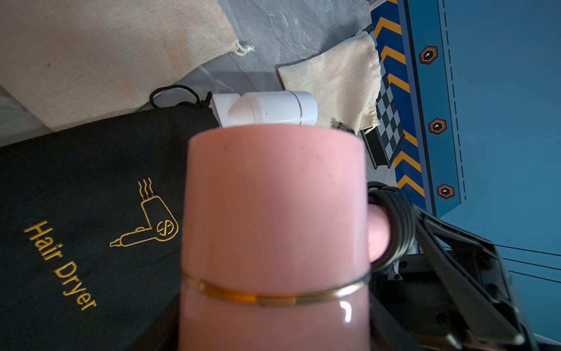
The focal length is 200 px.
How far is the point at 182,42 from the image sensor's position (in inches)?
9.71

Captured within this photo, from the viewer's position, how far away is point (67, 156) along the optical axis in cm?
17.8

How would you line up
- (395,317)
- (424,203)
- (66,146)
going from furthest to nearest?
(424,203), (66,146), (395,317)

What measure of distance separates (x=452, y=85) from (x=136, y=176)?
77.5 cm

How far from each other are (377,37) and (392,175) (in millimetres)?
434

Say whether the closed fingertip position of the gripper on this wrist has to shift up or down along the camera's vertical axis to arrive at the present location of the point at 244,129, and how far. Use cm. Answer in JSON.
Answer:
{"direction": "up", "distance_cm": 6.2}

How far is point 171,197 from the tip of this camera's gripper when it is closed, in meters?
0.183

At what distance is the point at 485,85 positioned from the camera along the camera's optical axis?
51.0 cm

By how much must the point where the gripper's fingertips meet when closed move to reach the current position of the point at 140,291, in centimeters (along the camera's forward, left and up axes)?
(11.8, 14.5, -7.0)

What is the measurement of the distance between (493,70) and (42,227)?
0.865m

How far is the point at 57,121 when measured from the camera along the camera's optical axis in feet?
0.593

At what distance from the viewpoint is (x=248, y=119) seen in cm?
24.6

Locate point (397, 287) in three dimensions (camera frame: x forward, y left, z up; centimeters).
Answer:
(16.9, -10.6, -9.2)

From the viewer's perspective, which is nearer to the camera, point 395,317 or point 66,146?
point 395,317

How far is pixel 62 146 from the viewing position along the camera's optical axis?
177mm

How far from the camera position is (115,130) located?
0.198 m

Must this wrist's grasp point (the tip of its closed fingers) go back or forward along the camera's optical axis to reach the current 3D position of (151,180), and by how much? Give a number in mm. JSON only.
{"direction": "forward", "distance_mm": 124}

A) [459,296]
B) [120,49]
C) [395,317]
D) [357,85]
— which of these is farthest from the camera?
[357,85]

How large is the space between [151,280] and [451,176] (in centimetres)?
80.0

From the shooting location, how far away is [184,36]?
0.248 meters

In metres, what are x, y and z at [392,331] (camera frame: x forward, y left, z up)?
(0.071, -0.043, -0.054)

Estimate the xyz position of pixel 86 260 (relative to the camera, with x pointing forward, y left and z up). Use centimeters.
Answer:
(18.8, 18.0, -7.9)

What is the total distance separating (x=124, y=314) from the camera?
20.4cm

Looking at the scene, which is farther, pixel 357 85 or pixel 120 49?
pixel 357 85

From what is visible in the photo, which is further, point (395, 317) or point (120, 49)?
point (120, 49)

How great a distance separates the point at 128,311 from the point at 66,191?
0.129 metres

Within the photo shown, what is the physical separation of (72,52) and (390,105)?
2.112 ft
